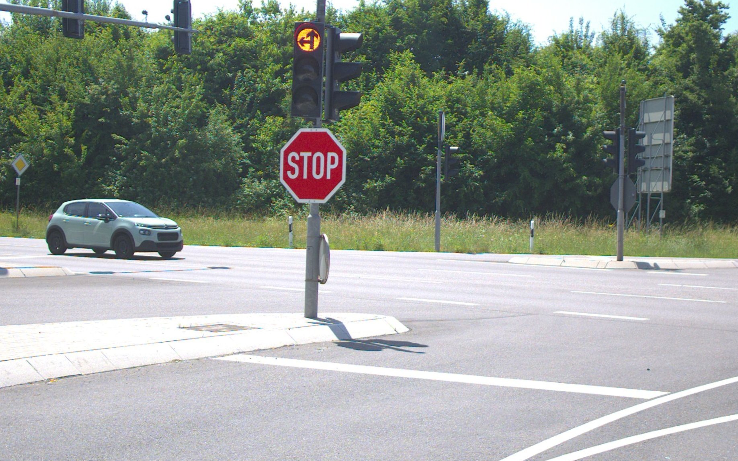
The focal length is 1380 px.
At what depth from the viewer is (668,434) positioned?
9665mm

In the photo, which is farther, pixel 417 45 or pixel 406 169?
pixel 417 45

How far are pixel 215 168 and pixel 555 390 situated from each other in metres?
50.8

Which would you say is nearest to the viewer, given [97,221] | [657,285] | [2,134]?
[657,285]

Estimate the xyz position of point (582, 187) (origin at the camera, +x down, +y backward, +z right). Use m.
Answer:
(-1.83, -59.11, 9.15)

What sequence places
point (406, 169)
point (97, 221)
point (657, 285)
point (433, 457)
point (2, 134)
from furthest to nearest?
1. point (2, 134)
2. point (406, 169)
3. point (97, 221)
4. point (657, 285)
5. point (433, 457)

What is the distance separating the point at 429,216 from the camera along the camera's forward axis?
48.4 meters

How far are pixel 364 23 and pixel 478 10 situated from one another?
5.78 m

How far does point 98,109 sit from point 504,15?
20.8 metres

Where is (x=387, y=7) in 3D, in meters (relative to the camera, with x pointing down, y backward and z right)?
(-11.15, -69.22, 0.93)

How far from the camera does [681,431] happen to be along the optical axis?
9.77 meters

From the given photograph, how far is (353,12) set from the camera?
70502mm

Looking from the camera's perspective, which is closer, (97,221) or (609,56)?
(97,221)

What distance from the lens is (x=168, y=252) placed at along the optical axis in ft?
118

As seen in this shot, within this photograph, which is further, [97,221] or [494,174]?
[494,174]

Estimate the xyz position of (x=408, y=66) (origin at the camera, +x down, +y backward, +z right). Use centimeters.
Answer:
(-781, -6592, 188)

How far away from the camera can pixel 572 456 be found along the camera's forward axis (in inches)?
337

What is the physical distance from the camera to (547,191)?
5921cm

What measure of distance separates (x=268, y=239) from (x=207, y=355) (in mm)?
31140

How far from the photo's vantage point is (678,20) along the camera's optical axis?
6940 centimetres

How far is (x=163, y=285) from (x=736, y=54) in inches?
1857

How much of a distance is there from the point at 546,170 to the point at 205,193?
15133mm

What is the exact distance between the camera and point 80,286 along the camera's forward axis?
937 inches
